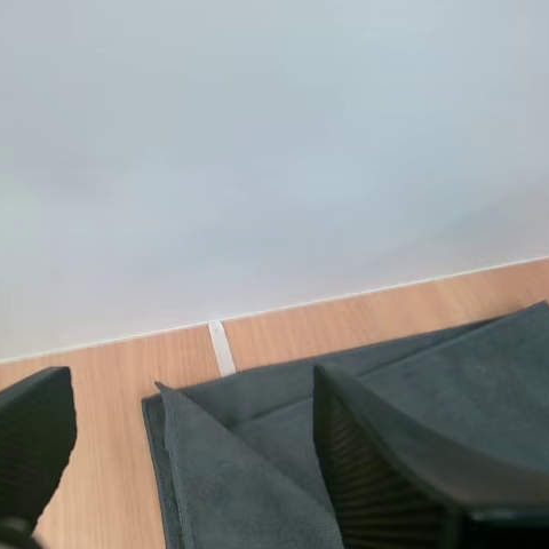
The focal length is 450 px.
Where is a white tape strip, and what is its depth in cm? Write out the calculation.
Position in the image: (224, 357)
Edges: (215, 322), (228, 374)
Size in the image = √((228 - 215)² + (374 - 322)²) = 54 px
Actual size ≈ 4.2 cm
Distance = focal length · actual size / size in the image = 450 · 4.2 / 54 = 35.0 cm
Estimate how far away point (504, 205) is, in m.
0.299
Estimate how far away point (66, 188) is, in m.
0.177
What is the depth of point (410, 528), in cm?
6.4
